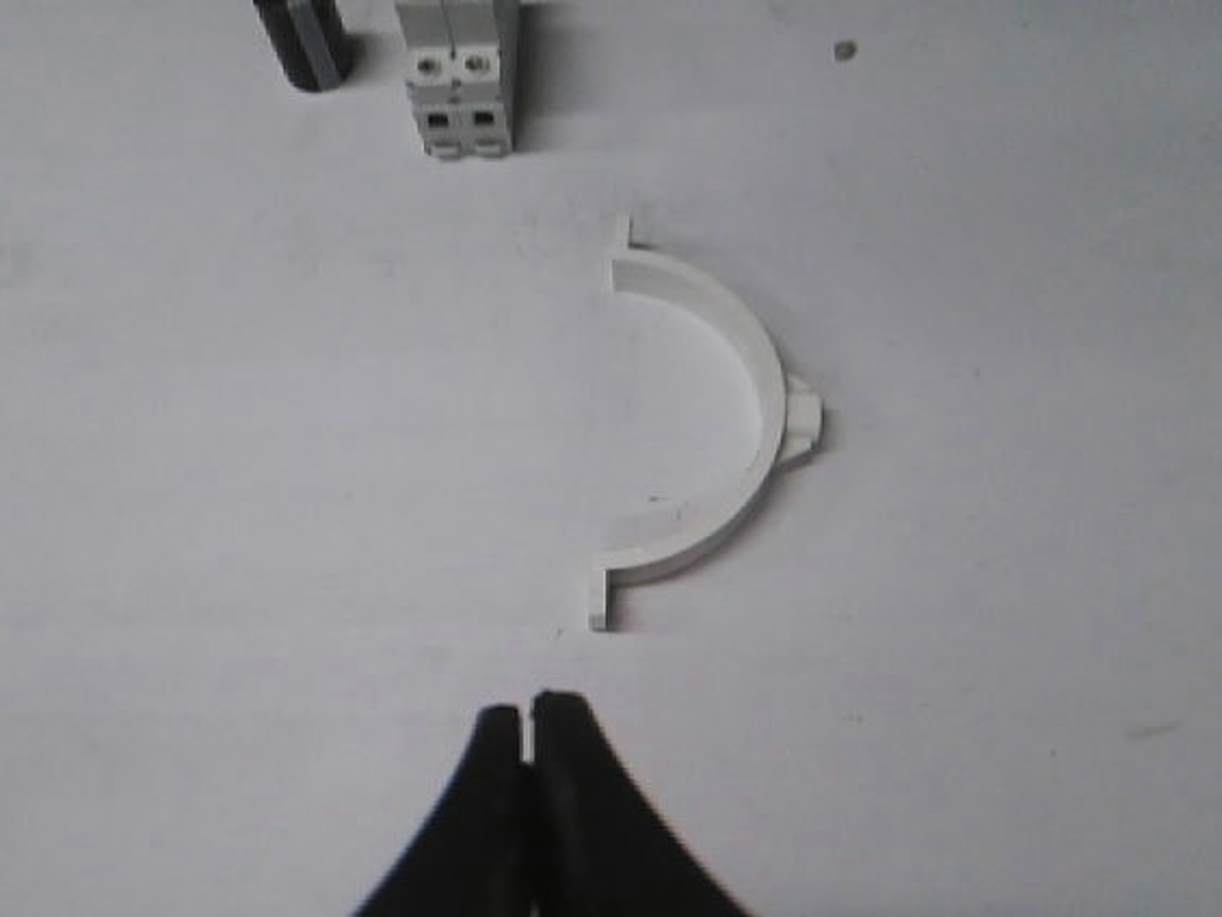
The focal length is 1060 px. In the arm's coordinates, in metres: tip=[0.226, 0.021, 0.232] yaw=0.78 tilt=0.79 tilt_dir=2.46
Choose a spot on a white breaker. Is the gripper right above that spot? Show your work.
White breaker: at (459, 74)
Spot straight below the gripper: (629, 911)
Offset right in the image: about -0.045 m
Offset up in the image: about 0.282 m
Image right, in the arm's axes = (cos(yaw), sin(yaw)) = (cos(0.78), sin(0.78)) = (0.711, 0.703)
Image up, in the arm's axes = (-sin(yaw), cos(yaw)) = (-0.703, 0.711)
Move = offset right * image right + offset up * image up = -0.045 * (0.711, 0.703) + 0.282 * (-0.703, 0.711) = (-0.230, 0.169) m
New position = tip + move = (0.226, 0.021) + (-0.230, 0.169) = (-0.004, 0.190) m
Distance to move = sqrt((-0.230)^2 + 0.169^2) = 0.285 m
Lined up (within 0.02 m)? 0.285 >= 0.02, so no
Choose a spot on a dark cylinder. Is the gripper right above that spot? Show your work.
Dark cylinder: at (316, 48)
Spot straight below the gripper: (629, 911)
Offset right in the image: about -0.106 m
Offset up in the image: about 0.320 m
Image right, in the arm's axes = (cos(yaw), sin(yaw)) = (cos(0.78), sin(0.78)) = (0.711, 0.703)
Image up, in the arm's axes = (-sin(yaw), cos(yaw)) = (-0.703, 0.711)
Move = offset right * image right + offset up * image up = -0.106 * (0.711, 0.703) + 0.320 * (-0.703, 0.711) = (-0.300, 0.153) m
New position = tip + move = (0.226, 0.021) + (-0.300, 0.153) = (-0.074, 0.174) m
Distance to move = sqrt((-0.300)^2 + 0.153^2) = 0.337 m
Lined up (within 0.02 m)? 0.337 >= 0.02, so no
